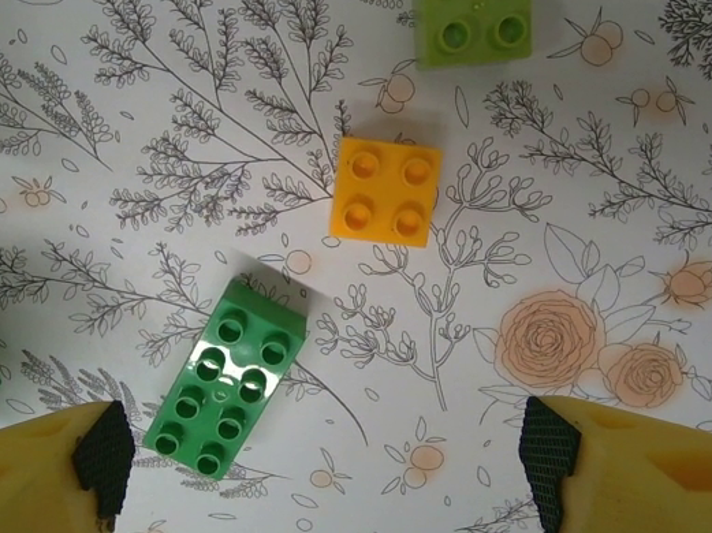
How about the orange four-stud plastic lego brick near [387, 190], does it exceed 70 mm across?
no
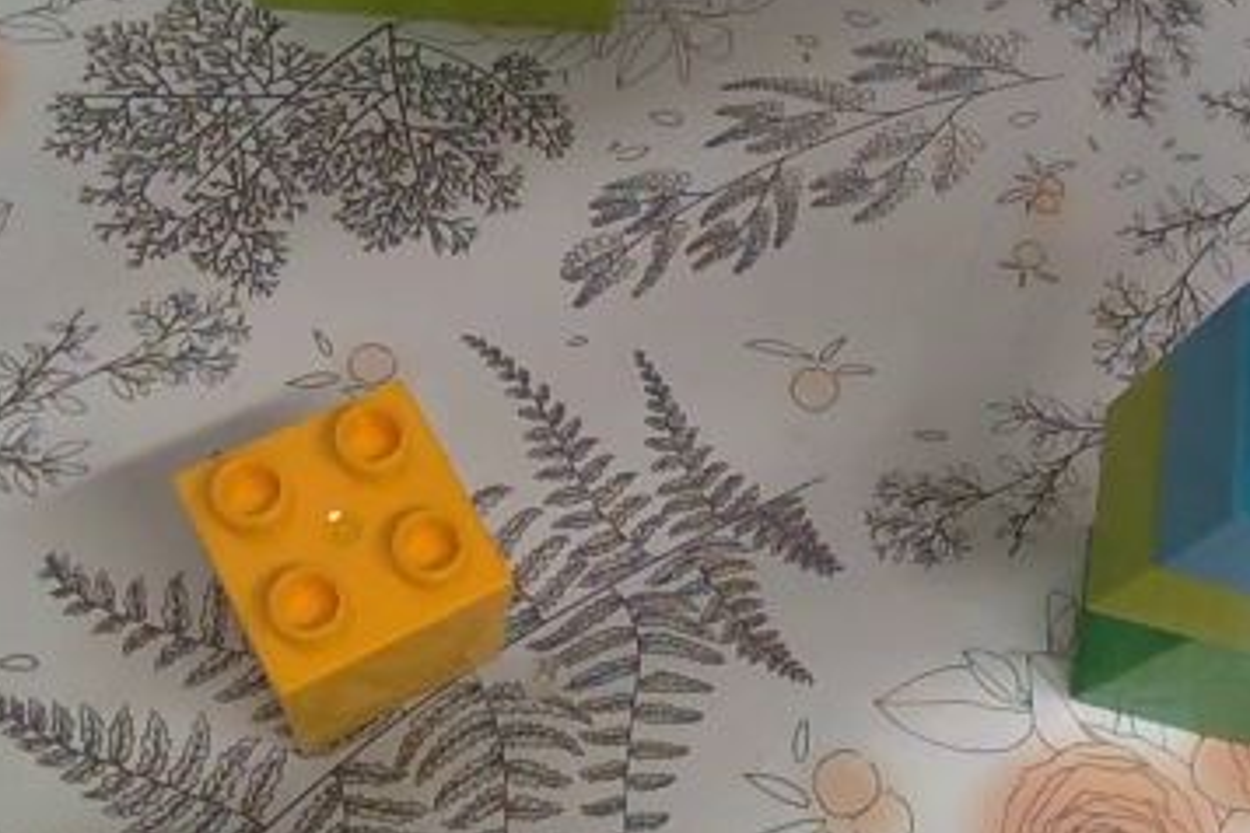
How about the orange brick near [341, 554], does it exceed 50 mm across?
no
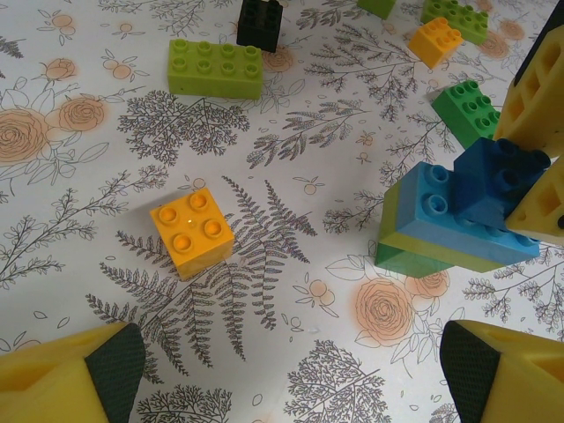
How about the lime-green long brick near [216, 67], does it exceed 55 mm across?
no
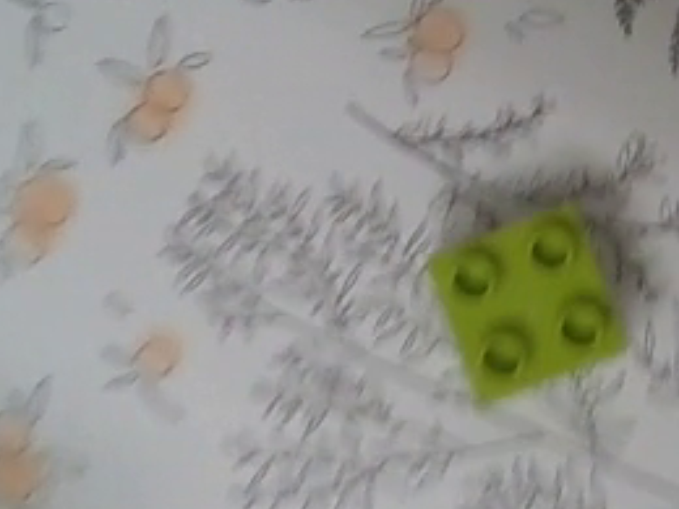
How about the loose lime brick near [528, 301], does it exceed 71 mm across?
no
